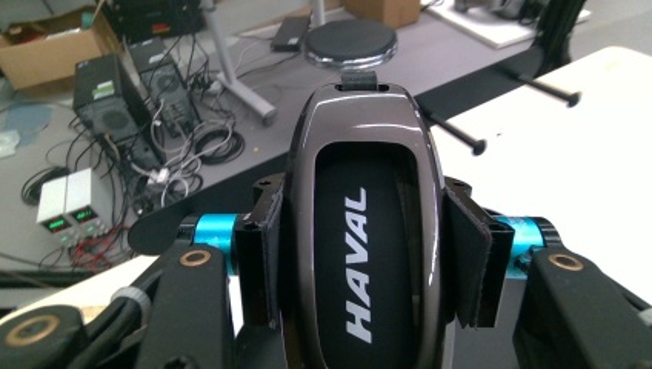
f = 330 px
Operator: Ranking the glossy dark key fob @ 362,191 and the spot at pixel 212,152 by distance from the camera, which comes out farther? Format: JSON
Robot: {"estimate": "spot at pixel 212,152"}
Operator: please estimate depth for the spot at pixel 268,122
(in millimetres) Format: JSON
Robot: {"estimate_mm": 1608}
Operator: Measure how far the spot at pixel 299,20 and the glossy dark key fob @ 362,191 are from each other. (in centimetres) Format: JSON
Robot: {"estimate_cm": 246.0}
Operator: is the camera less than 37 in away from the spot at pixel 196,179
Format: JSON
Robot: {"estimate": false}
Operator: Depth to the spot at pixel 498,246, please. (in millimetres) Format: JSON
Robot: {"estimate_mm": 68}
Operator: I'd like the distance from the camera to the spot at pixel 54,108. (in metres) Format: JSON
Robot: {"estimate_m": 1.885}
